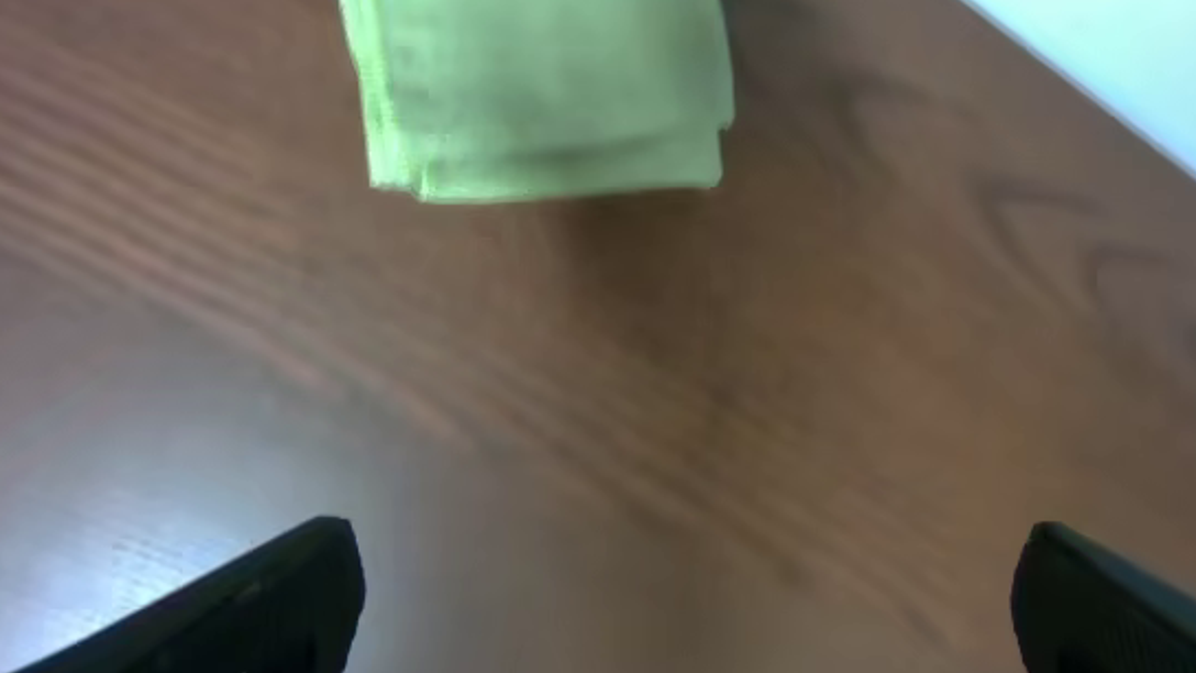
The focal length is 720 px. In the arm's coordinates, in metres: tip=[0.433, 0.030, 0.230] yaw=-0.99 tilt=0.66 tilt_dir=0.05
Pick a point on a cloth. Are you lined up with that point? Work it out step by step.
Cloth: at (535, 29)
Going straight down, the gripper lands at: (480, 428)
Gap right in the picture ≈ 0.012 m
Gap up in the picture ≈ 0.170 m
Picture right, in the arm's axes = (cos(yaw), sin(yaw)) = (cos(-0.99), sin(-0.99)) = (0.549, -0.836)
Picture up, in the arm's axes = (-sin(yaw), cos(yaw)) = (0.836, 0.549)
Move = gap right × picture right + gap up × picture up = 0.012 × (0.549, -0.836) + 0.170 × (0.836, 0.549) = (0.149, 0.083) m
Goal = tip + move = (0.433, 0.030) + (0.149, 0.083) = (0.582, 0.113) m
Distance to move = √(0.149² + 0.083²) = 0.171 m
Lined up (within 0.02 m)? 0.171 ≥ 0.02, so no
